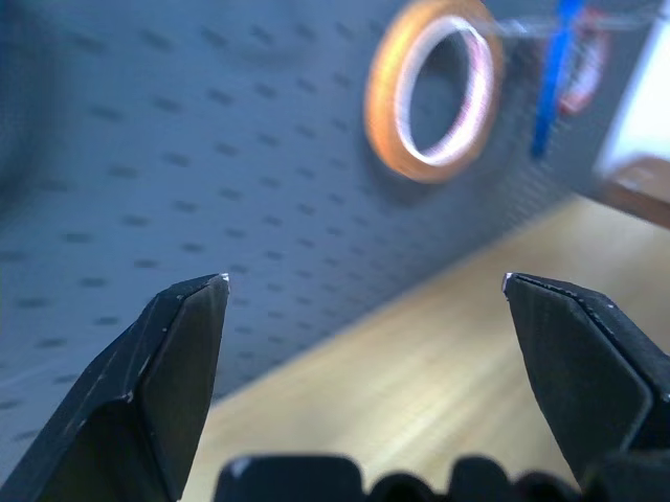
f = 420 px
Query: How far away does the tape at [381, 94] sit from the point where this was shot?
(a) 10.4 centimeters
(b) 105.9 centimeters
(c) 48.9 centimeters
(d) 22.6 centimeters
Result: (d)
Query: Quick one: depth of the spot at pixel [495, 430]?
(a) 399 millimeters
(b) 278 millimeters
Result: (b)
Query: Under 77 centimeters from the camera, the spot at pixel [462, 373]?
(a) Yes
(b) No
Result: (a)
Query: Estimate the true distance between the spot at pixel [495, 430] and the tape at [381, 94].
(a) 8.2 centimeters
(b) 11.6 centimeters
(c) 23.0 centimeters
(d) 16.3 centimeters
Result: (c)
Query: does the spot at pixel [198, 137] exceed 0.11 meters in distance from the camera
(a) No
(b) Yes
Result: (b)
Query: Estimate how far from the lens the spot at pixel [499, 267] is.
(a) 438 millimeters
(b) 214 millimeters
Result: (a)
